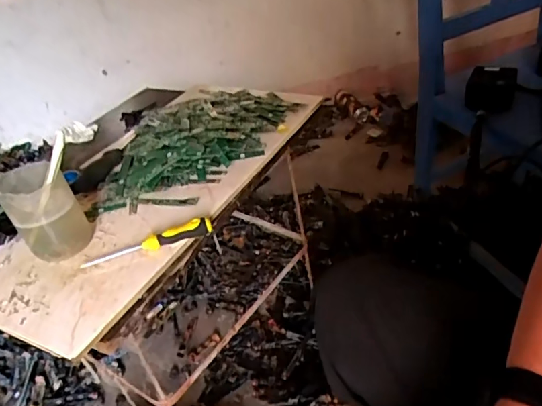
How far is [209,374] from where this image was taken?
0.94 meters

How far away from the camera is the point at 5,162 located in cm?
148.5

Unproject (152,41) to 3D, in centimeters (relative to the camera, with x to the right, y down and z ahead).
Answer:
(-35.4, -48.7, 147.4)

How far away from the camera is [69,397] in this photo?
937mm

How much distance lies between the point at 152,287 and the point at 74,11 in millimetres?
1067

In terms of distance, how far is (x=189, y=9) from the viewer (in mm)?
1379

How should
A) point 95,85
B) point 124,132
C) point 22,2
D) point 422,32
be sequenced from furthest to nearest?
point 95,85 > point 22,2 > point 124,132 > point 422,32

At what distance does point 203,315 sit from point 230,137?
19.33 inches

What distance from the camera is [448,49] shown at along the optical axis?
1.24m

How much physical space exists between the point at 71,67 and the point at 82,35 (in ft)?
0.30

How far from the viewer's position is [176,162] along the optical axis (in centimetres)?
69.4

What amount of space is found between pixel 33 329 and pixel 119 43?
3.555 feet

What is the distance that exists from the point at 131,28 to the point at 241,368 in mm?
1027

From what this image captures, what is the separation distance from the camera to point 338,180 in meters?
1.29

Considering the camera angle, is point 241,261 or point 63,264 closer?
point 63,264

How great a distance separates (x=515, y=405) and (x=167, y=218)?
477mm

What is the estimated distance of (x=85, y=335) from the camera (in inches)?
19.87

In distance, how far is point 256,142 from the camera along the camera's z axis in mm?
750

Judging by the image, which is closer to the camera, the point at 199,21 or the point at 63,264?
the point at 63,264

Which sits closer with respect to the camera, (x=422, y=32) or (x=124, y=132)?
(x=422, y=32)

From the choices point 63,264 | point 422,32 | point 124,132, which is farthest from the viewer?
point 124,132

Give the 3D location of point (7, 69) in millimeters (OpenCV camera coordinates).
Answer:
(-715, -364, 1365)

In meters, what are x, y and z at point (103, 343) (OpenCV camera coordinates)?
(-0.173, 0.147, 0.513)
